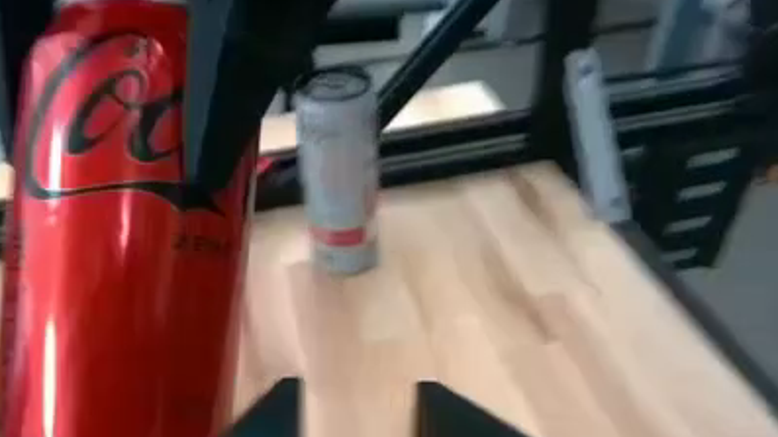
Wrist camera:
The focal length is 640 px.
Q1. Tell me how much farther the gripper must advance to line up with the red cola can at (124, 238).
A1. 48 mm

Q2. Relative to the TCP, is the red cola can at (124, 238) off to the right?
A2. Nope

